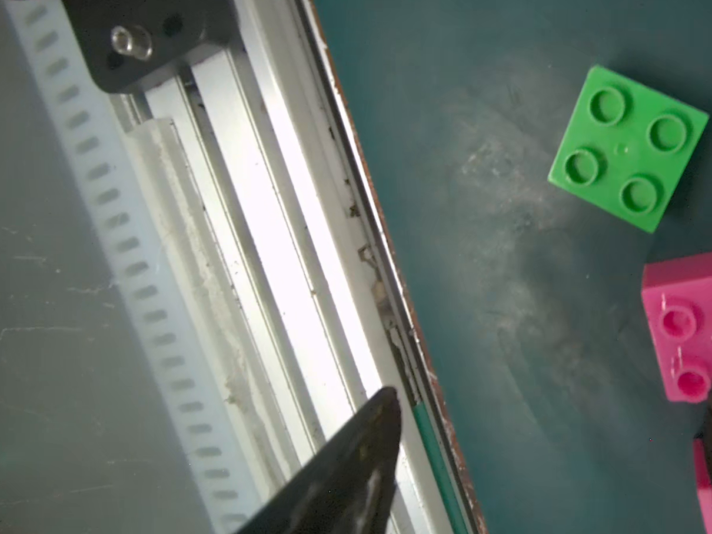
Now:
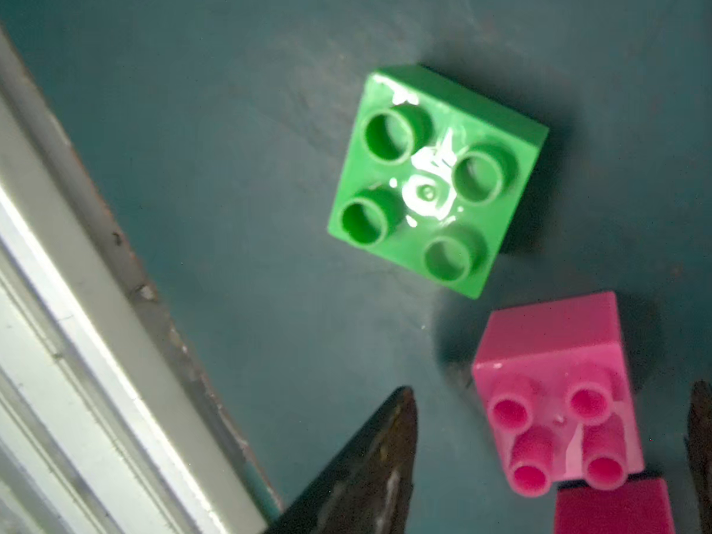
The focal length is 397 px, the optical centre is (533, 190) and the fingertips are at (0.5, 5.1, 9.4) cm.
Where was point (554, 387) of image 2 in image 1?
[710, 308]
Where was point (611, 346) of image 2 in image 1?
out of view
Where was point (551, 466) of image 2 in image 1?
[710, 373]
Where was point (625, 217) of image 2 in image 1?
out of view
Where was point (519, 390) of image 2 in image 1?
[684, 305]
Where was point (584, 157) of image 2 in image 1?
out of view
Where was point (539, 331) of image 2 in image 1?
[695, 270]
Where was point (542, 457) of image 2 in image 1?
[702, 365]
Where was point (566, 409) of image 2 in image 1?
out of view
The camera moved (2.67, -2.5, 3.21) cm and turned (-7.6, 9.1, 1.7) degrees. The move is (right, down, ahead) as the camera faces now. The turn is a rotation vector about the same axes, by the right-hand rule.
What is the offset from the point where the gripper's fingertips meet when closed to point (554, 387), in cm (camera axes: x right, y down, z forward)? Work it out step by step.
Same point in image 1: (710, 308)
Lens distortion: small
Without the rotation = (710, 308) rotated by (7.6, -9.1, -1.7) degrees = (637, 244)
Shift in y = 244 - 387 = -143 px
Pixels from centre = 244 - 190 = 54 px
Depth = (focal length * move down - pixels from centre * move ahead) / shift = (397 * (-2.5) - 54 * 3.21) / (-143) = (-992.5 - 173.34) / (-143) = -1165.84 / (-143) = 8.2 cm
Right of the camera ≈ 0.4 cm
Down from the camera ≈ 3.8 cm
Offset = (right, down, depth) - fingertips = (0.4, 3.8, 8.2) - (0.5, 5.1, 9.4) = (-0.1, -1.3, -1.2) cm
Is that point where the fingertips would close? maybe
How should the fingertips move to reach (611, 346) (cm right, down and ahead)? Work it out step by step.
Same point in image 1: out of view, so can't triangulate
Depth ≈ 7.8 cm
Right of the camera ≈ 1.5 cm
Down from the camera ≈ 2.9 cm
Offset = (right, down, depth) - fingertips = (1.5, 2.9, 7.8) - (0.5, 5.1, 9.4) = (1.0, -2.2, -1.6) cm
Is that point where the fingertips would close? no
